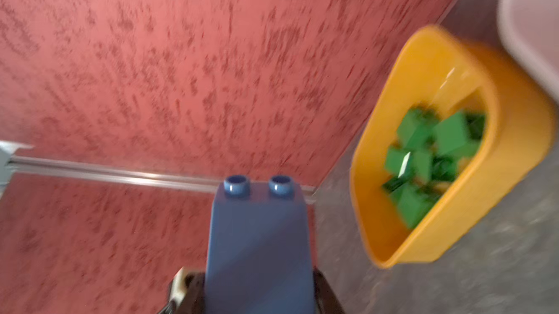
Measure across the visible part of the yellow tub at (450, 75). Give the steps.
Real size ≈ 16.4 cm
Edge pixels: (379, 97), (490, 208)
Size in the image = √((490 - 379)² + (208 - 97)²) = 157 px
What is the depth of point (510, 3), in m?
0.195
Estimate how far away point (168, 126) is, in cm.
66.3
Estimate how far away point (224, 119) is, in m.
0.623
